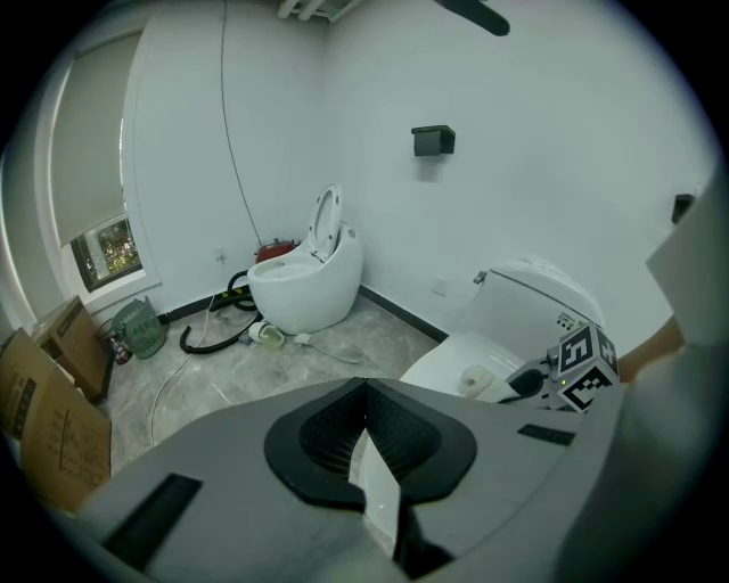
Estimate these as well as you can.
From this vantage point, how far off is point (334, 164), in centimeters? 121.9 cm from the camera.
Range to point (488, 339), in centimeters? 44.5 cm, roughly.
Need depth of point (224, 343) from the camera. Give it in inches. 34.1 in from the camera.
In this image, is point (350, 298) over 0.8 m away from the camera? yes
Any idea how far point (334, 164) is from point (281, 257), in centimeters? ~88.2 cm
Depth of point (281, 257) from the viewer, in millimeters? Approximately 1080 mm.
